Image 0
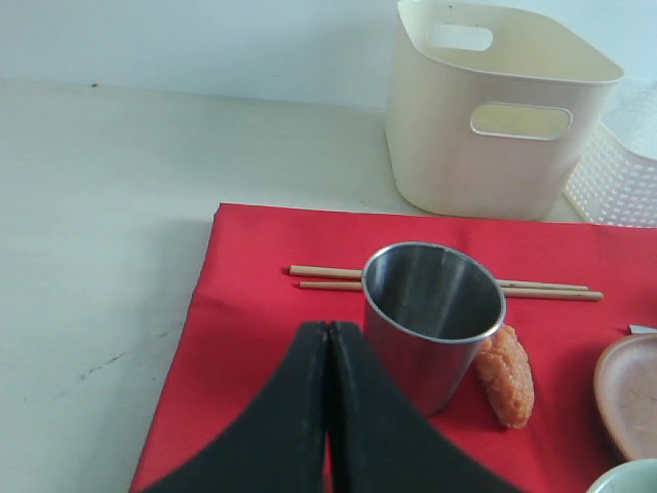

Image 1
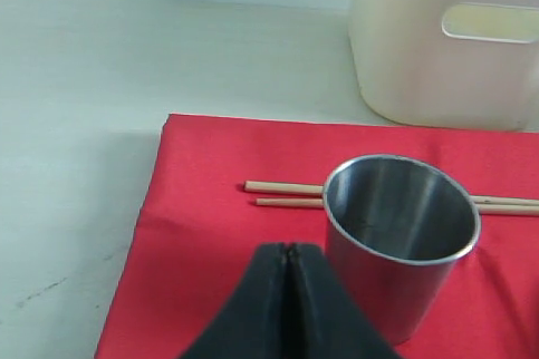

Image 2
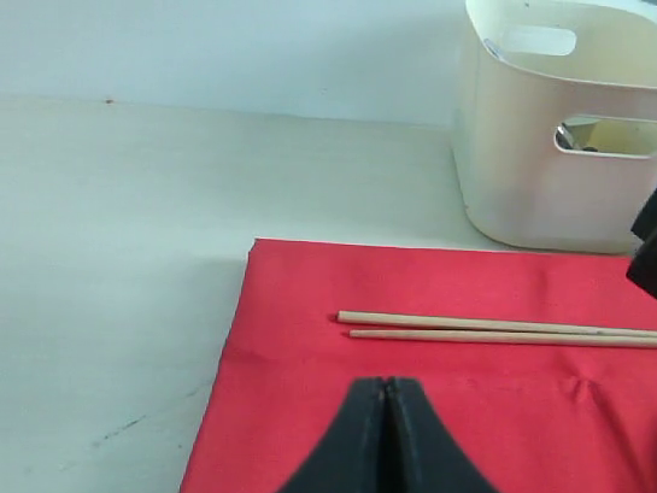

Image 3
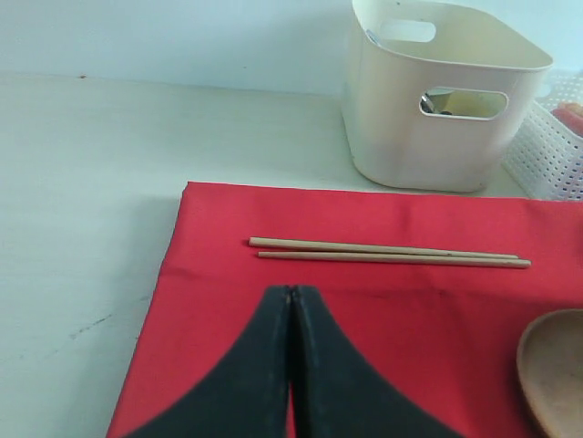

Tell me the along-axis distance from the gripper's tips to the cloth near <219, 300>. 17.4 centimeters.
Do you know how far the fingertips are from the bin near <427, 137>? 35.3 centimeters.
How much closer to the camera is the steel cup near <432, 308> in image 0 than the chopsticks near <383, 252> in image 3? 6.3 centimeters.
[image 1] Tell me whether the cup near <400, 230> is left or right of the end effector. Right.
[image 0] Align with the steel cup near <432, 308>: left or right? Right.
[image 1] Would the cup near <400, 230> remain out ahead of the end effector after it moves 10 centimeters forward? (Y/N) Y.
